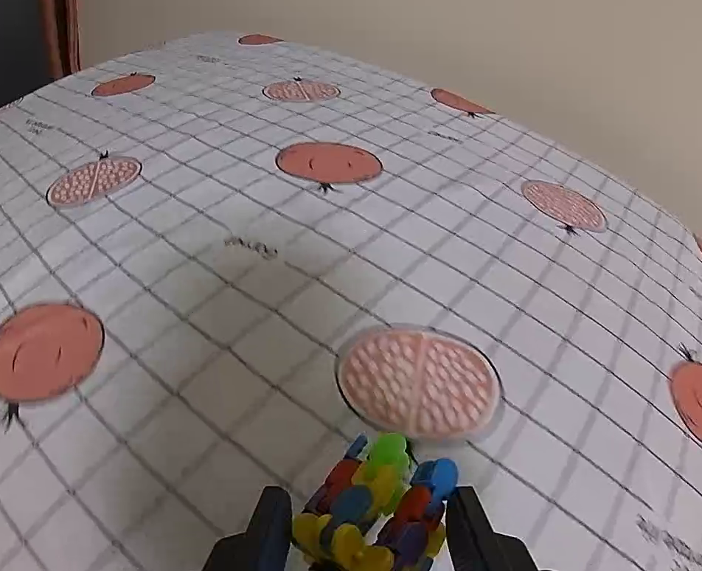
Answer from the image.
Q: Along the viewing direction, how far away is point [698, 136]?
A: About 0.327 m
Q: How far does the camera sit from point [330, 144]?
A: About 0.329 m
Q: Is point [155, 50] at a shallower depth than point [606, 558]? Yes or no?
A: No
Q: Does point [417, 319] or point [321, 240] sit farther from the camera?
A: Point [321, 240]
